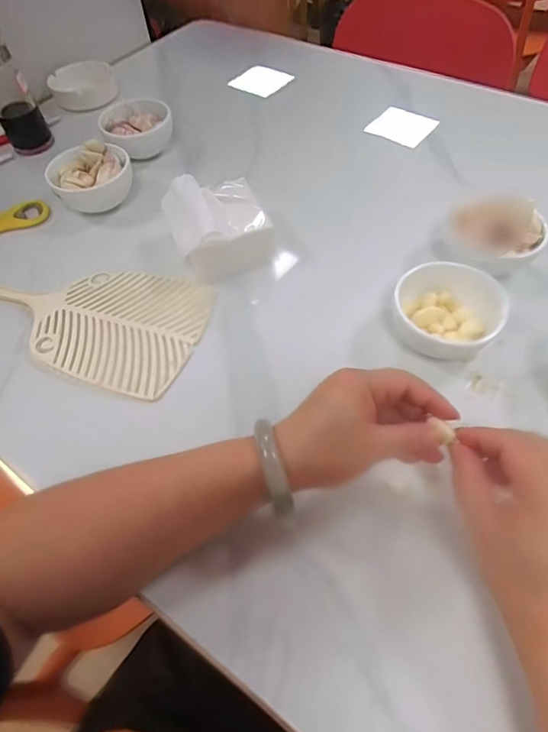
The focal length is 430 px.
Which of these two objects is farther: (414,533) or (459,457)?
(414,533)

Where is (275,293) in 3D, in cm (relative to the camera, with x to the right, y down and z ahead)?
(0.2, -7.7, 46.4)

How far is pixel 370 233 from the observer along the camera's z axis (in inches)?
20.21

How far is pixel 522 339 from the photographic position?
1.309ft

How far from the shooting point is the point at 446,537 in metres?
0.308

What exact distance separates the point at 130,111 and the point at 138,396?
0.432 m

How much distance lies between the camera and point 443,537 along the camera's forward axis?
309 millimetres

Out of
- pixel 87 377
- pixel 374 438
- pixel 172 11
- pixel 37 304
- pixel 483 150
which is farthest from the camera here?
pixel 172 11

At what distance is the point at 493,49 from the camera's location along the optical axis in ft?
2.392

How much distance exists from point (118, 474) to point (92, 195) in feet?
1.204

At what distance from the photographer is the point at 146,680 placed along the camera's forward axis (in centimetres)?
49.3

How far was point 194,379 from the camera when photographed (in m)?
0.400

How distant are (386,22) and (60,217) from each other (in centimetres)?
71.1

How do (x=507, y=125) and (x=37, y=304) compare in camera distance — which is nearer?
(x=37, y=304)

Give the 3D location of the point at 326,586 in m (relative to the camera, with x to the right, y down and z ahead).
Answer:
(0.035, 0.147, 0.289)

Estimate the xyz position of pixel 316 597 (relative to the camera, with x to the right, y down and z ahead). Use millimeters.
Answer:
(28, 152, 285)

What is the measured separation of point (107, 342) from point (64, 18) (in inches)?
24.06

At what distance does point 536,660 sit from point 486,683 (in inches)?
1.76

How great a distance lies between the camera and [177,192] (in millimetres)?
452

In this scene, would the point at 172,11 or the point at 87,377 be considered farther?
the point at 172,11

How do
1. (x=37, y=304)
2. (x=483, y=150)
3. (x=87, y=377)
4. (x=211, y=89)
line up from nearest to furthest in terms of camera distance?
(x=87, y=377), (x=37, y=304), (x=483, y=150), (x=211, y=89)

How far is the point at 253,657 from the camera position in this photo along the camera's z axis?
27.5 cm

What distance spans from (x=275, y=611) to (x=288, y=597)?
0.012 meters
